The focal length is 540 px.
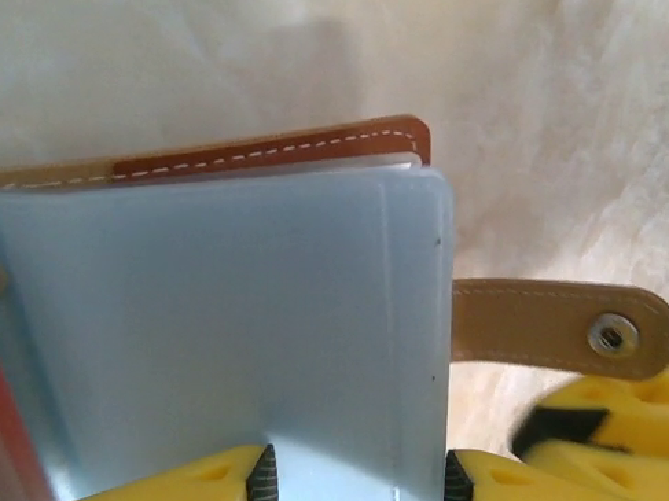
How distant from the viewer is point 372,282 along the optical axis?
80mm

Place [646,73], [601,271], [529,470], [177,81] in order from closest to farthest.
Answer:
[529,470]
[177,81]
[646,73]
[601,271]

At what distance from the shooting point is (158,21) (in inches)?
3.68

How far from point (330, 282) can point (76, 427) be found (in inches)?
1.91

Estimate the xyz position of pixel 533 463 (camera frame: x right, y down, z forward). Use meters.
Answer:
(0.038, 0.041, 0.099)

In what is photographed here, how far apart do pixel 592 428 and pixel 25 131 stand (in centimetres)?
11.8

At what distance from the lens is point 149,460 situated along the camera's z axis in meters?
0.091

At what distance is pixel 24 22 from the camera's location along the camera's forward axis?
8.1 cm

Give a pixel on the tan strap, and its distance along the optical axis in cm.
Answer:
(551, 331), 11.1 cm

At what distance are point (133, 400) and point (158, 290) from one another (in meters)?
0.020

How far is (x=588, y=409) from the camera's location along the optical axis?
0.355 feet

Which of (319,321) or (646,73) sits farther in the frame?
(646,73)

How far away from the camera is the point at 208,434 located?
8.9 centimetres

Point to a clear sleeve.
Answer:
(230, 313)

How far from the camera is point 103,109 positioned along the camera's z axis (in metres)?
0.091

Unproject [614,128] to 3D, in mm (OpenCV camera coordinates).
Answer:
(125, -54, 237)

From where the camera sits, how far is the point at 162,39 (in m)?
0.095

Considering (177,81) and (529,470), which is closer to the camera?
(529,470)

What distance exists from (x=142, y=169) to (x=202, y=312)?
0.029 m
